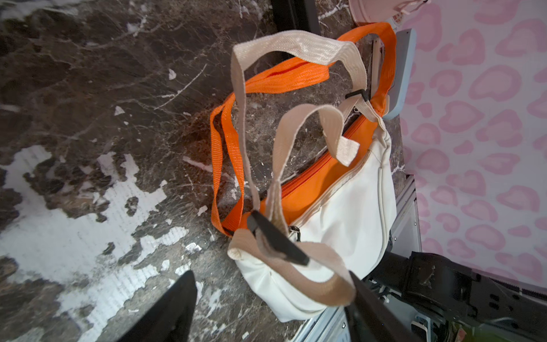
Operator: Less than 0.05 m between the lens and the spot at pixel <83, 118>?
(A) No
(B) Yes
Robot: (A)
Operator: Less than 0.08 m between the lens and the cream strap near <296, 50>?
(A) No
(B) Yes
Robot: (A)
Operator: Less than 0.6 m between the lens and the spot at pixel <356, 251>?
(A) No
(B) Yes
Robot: (B)
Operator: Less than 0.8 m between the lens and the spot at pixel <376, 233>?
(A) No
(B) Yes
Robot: (B)
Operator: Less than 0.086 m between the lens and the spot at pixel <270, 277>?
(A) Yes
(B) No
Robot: (B)
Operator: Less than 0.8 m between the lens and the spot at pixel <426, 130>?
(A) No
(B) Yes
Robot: (B)
